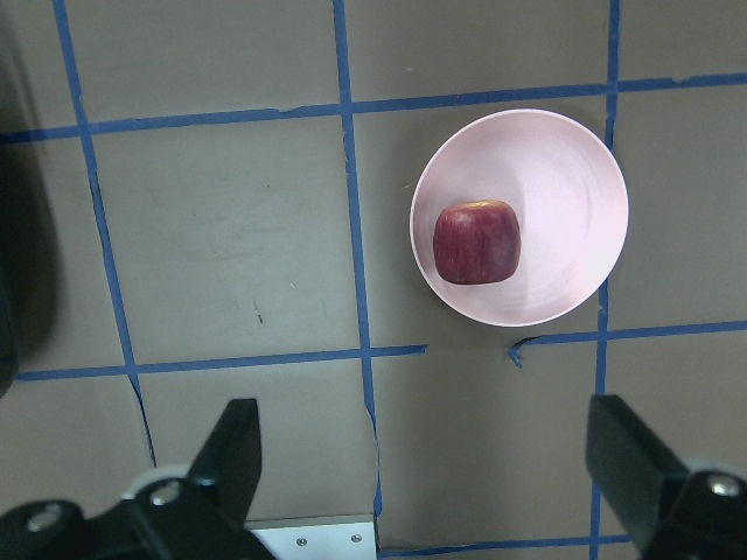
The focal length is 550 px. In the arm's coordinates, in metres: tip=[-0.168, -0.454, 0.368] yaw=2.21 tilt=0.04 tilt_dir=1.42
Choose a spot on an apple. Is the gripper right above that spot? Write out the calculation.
Apple: pixel (475, 236)
Going straight down, the gripper lands at: (393, 229)
Error right in the image: about 0.066 m
Error up in the image: about 0.003 m
Image right, in the arm's axes = (cos(yaw), sin(yaw)) = (cos(2.21), sin(2.21)) = (-0.597, 0.803)
Image up, in the arm's axes = (-sin(yaw), cos(yaw)) = (-0.803, -0.597)
Move = error right * image right + error up * image up = 0.066 * (-0.597, 0.803) + 0.003 * (-0.803, -0.597) = (-0.042, 0.051) m
New position = tip + move = (-0.168, -0.454) + (-0.042, 0.051) = (-0.210, -0.403) m
Length of the move = sqrt((-0.042)^2 + 0.051^2) = 0.066 m
Lined up (within 0.02 m)? 0.066 >= 0.02, so no
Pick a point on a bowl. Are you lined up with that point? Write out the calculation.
Bowl: pixel (532, 160)
Going straight down, the gripper lands at: (393, 229)
Error right in the image: about 0.128 m
Error up in the image: about 0.061 m
Image right, in the arm's axes = (cos(yaw), sin(yaw)) = (cos(2.21), sin(2.21)) = (-0.597, 0.803)
Image up, in the arm's axes = (-sin(yaw), cos(yaw)) = (-0.803, -0.597)
Move = error right * image right + error up * image up = 0.128 * (-0.597, 0.803) + 0.061 * (-0.803, -0.597) = (-0.125, 0.066) m
New position = tip + move = (-0.168, -0.454) + (-0.125, 0.066) = (-0.293, -0.388) m
Length of the move = sqrt((-0.125)^2 + 0.066^2) = 0.141 m
Lined up (within 0.02 m)? 0.141 >= 0.02, so no
